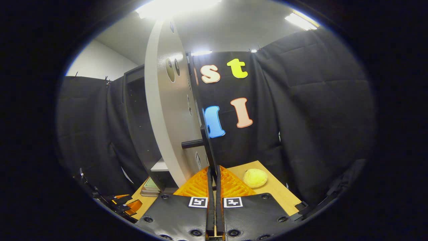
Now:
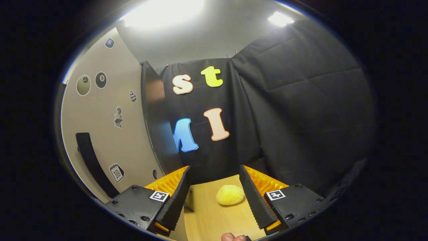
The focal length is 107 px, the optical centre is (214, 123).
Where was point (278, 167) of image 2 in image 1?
[292, 155]
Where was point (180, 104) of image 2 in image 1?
[209, 93]
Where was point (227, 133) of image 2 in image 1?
[251, 121]
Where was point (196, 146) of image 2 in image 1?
[223, 132]
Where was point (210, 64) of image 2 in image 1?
[235, 56]
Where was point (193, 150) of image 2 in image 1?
[220, 136]
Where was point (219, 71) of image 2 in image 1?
[244, 63]
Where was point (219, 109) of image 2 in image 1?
[244, 99]
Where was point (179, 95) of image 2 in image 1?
[208, 84]
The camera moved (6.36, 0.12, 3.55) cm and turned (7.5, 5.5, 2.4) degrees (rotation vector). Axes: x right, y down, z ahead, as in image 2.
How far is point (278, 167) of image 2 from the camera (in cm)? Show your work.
Same point in image 1: (292, 155)
Lens distortion: too large to triangulate
Estimated depth ~ 31.6 cm
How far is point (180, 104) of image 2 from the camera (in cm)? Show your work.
Same point in image 1: (209, 93)
Lens distortion: too large to triangulate
Estimated depth ~ 38.3 cm
